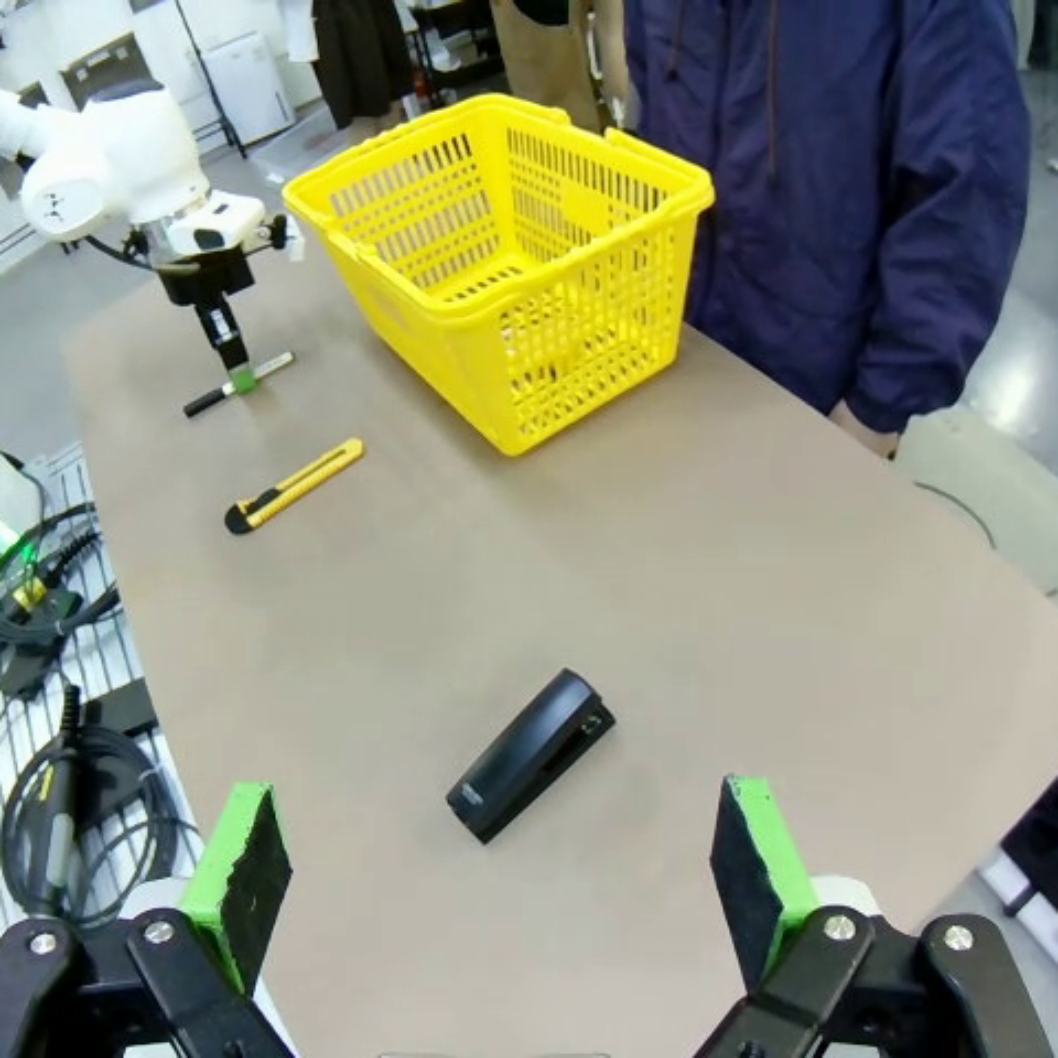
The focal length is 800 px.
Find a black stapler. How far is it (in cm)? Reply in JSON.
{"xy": [567, 717], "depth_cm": 47.4}
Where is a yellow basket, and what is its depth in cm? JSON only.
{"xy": [510, 243], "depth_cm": 85.5}
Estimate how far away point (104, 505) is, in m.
0.775
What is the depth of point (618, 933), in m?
0.432
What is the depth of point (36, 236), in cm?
357.5
